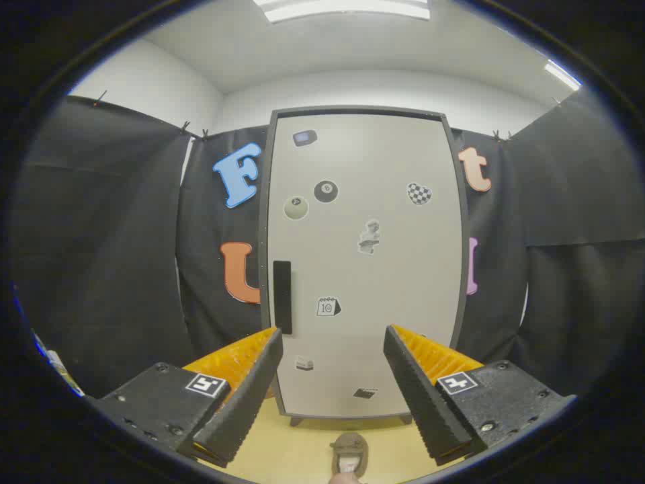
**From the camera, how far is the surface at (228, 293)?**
Approx. 106.3 cm

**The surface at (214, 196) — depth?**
Approx. 113.6 cm

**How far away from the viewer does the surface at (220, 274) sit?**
Approx. 107.8 cm

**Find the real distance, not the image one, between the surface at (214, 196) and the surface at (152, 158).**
Approx. 49.0 cm

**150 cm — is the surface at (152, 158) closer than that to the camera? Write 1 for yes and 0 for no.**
1

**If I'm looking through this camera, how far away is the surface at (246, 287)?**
Approx. 105.1 cm

